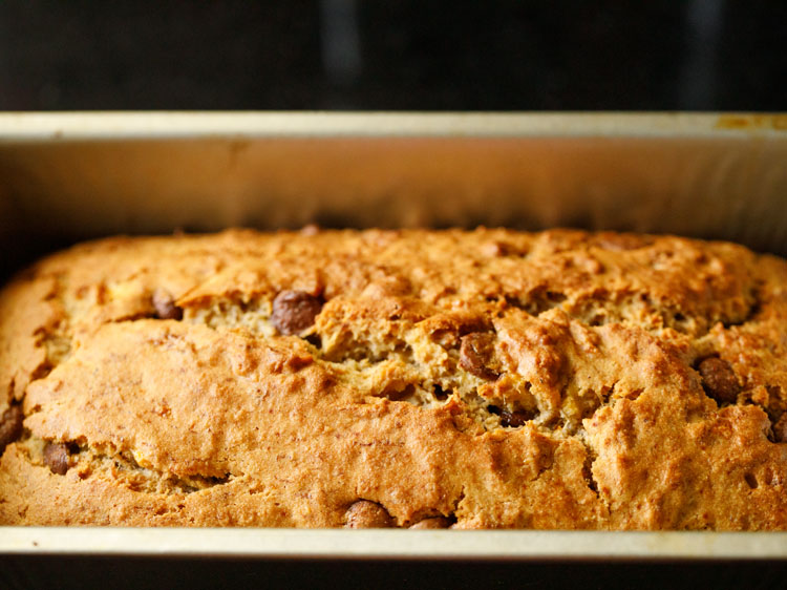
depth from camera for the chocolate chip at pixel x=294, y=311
That's 28.9 cm.
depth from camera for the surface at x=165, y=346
That's 28.6 cm.
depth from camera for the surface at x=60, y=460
That's 27.5 cm.
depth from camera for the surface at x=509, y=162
That's 31.7 cm.
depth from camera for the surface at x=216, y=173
That's 32.1 cm.
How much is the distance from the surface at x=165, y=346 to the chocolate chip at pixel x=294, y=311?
That's roughly 3.2 cm.
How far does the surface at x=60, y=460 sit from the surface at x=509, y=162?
approx 13.6 cm
